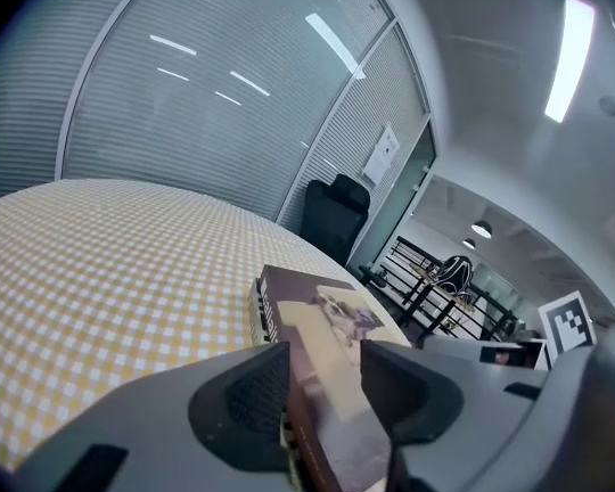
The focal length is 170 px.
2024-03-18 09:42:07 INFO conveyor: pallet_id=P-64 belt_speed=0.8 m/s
> If you measured straight from the cover at [324, 396] to pixel [335, 246] with a ruler, what would you get in centimetres?
112.4 centimeters
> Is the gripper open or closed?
It is open
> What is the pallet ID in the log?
P-64
> How far away does pixel [188, 361] sit from the point where this was shot in centimetres?
12.9 centimeters
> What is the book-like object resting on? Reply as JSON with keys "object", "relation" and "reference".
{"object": "book-like object", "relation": "on", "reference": "checkered tablecloth"}
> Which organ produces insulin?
The pancreas
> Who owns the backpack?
I can't tell who owns the backpack from the photo.
> how far away is pixel [317, 202] from pixel [433, 297]
[centimetres]
241.9 centimeters
